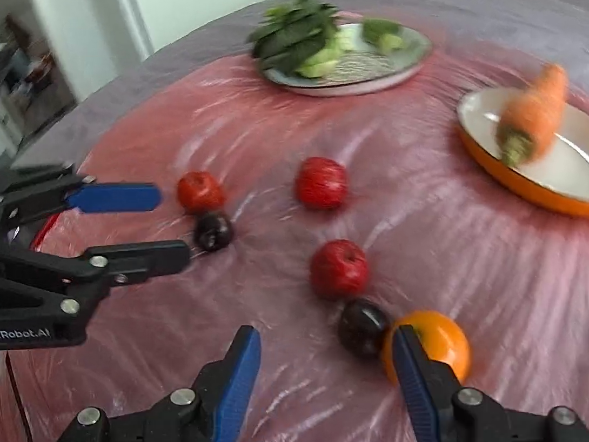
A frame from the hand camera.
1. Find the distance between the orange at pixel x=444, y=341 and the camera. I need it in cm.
12.8 centimetres
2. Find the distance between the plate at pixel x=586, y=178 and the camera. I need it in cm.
20.0 centimetres
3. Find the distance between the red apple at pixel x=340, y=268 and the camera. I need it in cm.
16.7 centimetres
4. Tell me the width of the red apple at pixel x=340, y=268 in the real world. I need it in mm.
30 millimetres
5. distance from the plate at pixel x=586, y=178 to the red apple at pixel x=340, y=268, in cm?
21.2 centimetres
